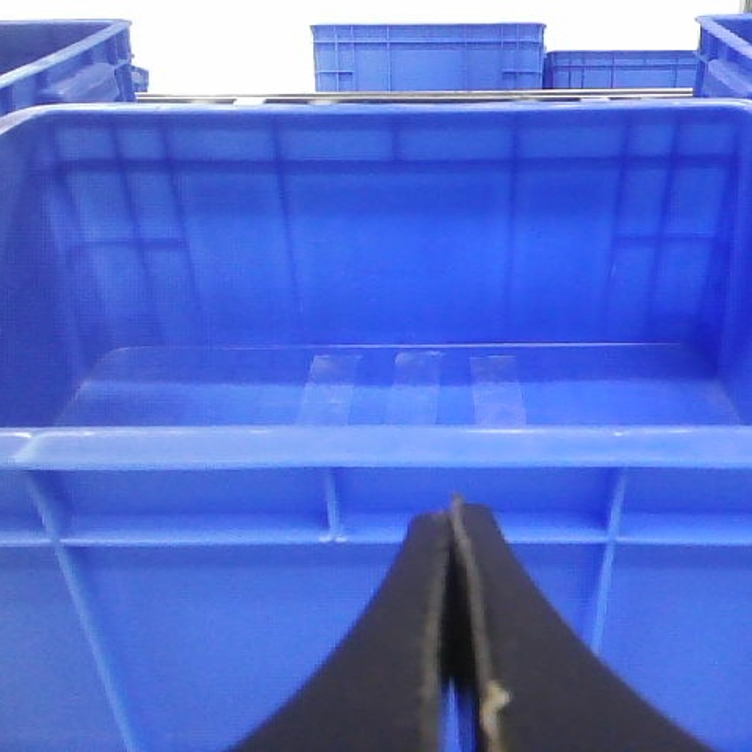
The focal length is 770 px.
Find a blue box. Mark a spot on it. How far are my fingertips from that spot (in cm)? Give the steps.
Where the fingertips would meet: at (456, 569), depth ≈ 11.7 cm
Blue box: at (404, 55), depth ≈ 138.7 cm
Ahead = object depth - fingertip depth = 138.7 - 11.7 = 127.0 cm
Right of the fingertips ≈ -6.0 cm
Down from the fingertips ≈ -57.2 cm
Distance = sqrt(ahead^2 + right^2 + down^2) = sqrt(127.0^2 + (-6.0)^2 + (-57.2)^2) = 139.4 cm
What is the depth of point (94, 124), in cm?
44.2
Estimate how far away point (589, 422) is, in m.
0.45
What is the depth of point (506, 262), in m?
0.49
